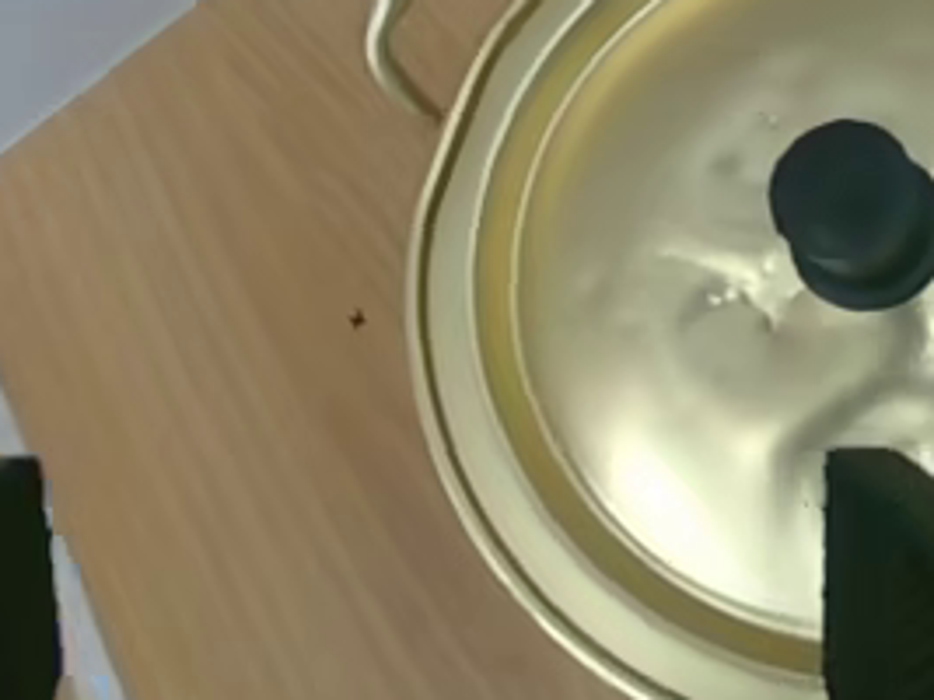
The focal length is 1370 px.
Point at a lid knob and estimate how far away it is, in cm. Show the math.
Position in the image: (862, 222)
Opposite edges: (792, 251), (928, 178)
Apparent size = sqrt((928 - 792)^2 + (251 - 178)^2) = 154 px
Physical size ≈ 2.4 cm
Depth = focal length * physical size / apparent size = 1370 * 2.4 / 154 = 21.4 cm
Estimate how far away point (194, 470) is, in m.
0.350
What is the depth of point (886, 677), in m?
0.099
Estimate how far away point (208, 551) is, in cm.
34.1
